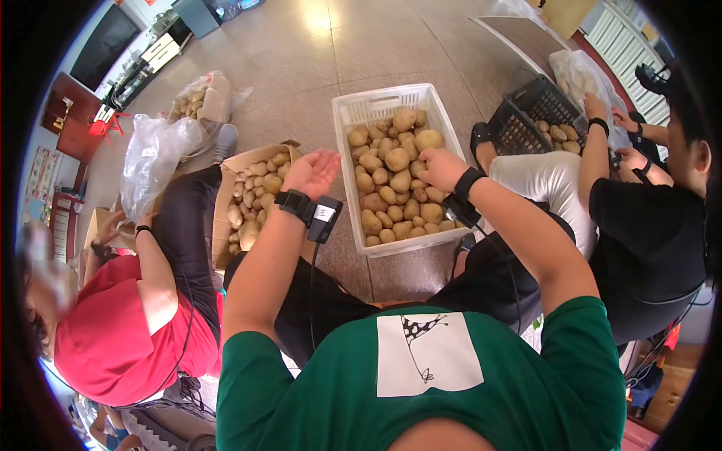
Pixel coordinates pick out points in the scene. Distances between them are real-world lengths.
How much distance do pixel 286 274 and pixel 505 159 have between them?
0.63 meters

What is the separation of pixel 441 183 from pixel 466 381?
0.30 m

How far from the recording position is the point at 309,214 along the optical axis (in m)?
0.34

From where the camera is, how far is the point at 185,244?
18.09 inches

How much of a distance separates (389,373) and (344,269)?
1.880ft

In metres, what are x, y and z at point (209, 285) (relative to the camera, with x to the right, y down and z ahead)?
(-0.444, 0.140, 0.522)

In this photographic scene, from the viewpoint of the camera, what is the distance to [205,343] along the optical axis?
435 millimetres

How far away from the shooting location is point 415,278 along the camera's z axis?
76.1 cm

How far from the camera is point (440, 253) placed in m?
0.77

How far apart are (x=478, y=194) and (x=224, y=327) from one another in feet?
1.38

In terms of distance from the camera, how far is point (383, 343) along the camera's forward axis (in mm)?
268

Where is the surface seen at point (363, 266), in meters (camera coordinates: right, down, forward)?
(-0.017, 0.105, 0.783)

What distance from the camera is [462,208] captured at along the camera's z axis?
0.35m

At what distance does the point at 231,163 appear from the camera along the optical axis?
0.70 meters

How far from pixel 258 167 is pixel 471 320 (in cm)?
78.3

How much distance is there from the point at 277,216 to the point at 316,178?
11.9cm

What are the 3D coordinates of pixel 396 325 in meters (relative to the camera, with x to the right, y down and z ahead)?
(0.039, 0.124, 0.301)

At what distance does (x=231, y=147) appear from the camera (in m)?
0.79
